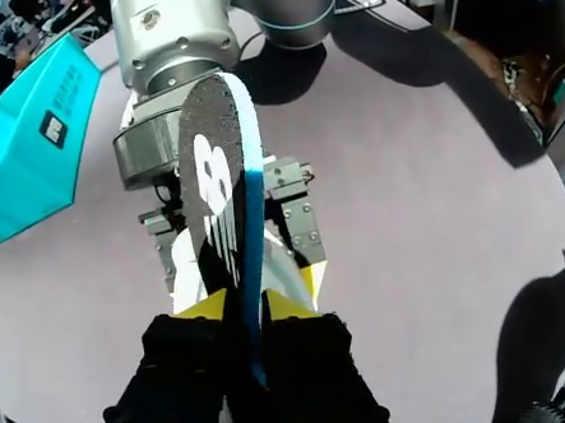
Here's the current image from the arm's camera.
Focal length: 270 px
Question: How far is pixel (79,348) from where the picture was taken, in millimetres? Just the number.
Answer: 228

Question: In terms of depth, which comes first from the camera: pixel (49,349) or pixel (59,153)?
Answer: pixel (49,349)

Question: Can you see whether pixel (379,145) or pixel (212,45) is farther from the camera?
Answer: pixel (379,145)

